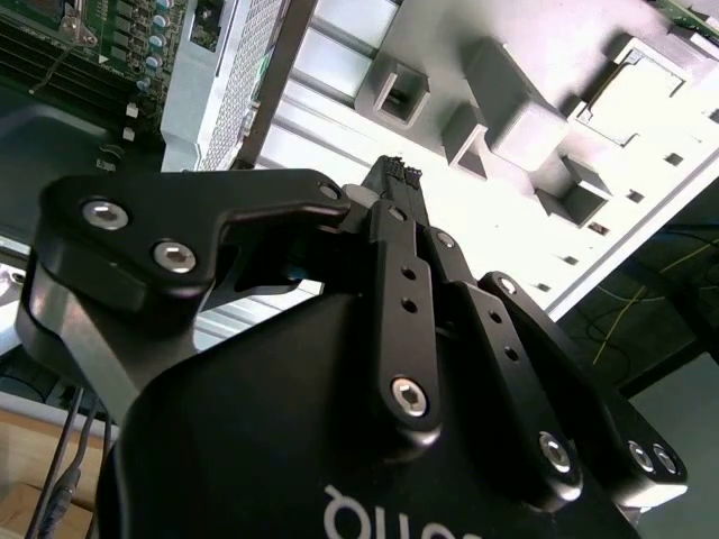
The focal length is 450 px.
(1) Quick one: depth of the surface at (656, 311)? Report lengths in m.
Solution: roughly 1.540 m
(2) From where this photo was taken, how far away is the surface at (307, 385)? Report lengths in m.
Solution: roughly 0.072 m
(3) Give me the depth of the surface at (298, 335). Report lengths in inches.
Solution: roughly 3.2 in
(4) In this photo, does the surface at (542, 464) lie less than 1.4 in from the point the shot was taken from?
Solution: no
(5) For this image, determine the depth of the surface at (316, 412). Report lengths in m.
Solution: roughly 0.068 m
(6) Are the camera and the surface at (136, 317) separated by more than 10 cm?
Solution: no
